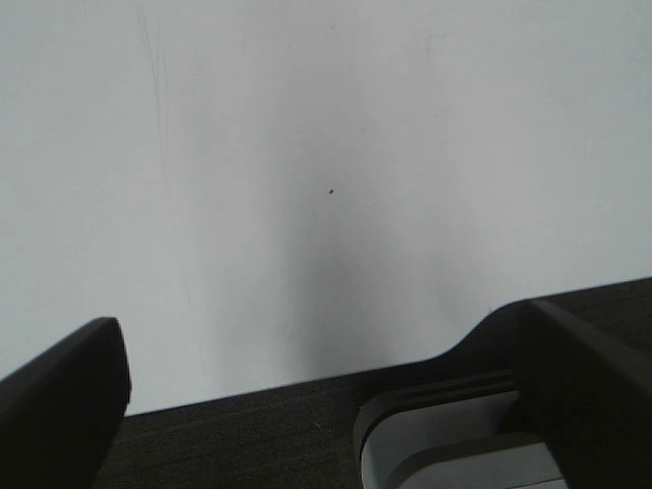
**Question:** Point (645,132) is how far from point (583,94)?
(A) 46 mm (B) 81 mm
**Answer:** (A)

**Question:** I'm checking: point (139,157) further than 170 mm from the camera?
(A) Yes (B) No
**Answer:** (A)

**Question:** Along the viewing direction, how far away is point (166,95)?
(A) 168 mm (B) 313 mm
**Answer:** (B)

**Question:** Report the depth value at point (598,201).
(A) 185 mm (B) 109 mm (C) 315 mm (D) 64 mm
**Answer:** (C)

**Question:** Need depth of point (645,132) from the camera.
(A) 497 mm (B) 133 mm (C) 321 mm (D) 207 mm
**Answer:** (C)

